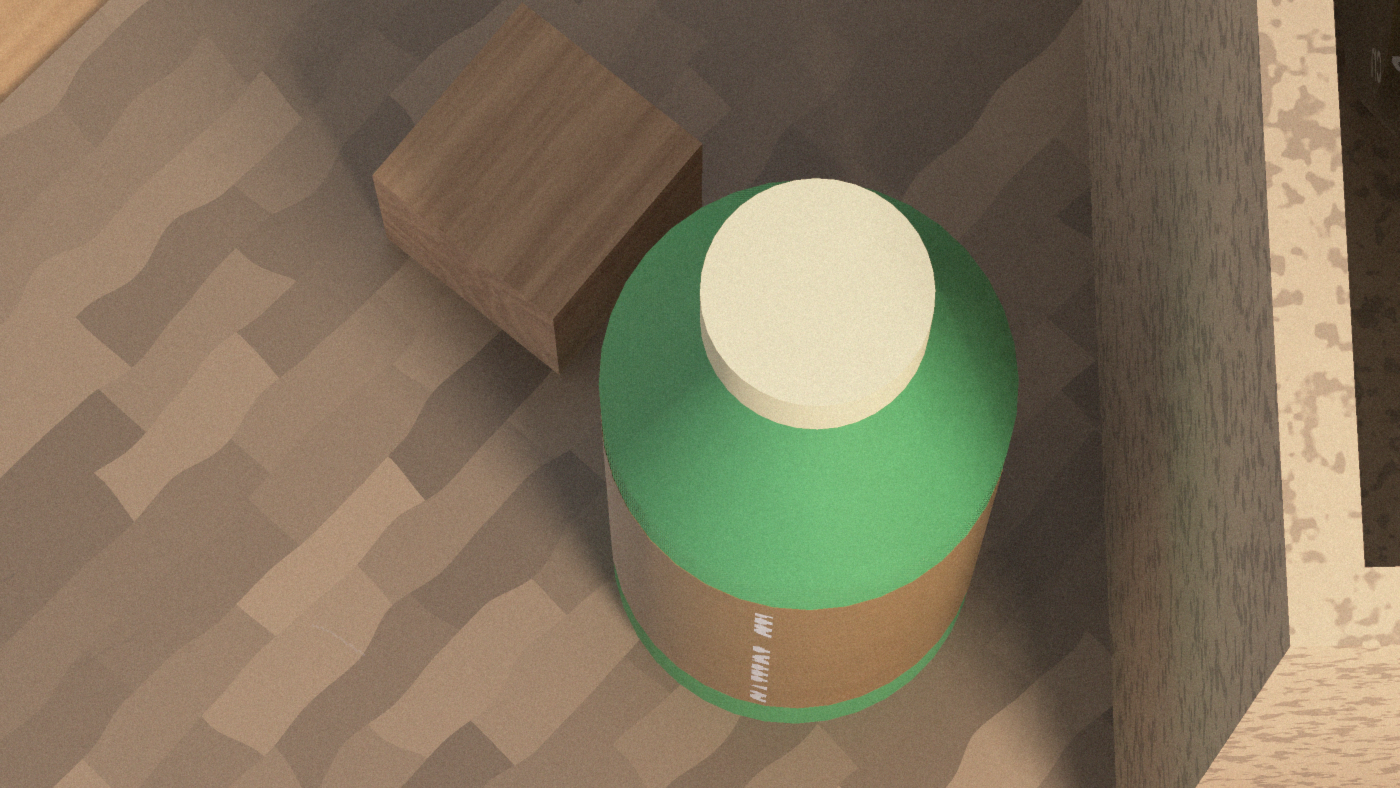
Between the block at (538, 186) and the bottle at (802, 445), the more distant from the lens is the block.
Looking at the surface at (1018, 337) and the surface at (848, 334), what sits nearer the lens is the surface at (848, 334).
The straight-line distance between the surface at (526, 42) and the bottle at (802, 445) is 14.1 centimetres.
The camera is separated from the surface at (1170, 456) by 66.4 centimetres.
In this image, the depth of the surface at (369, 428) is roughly 77.0 centimetres.
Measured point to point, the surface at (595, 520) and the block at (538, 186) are 5.9 centimetres apart.
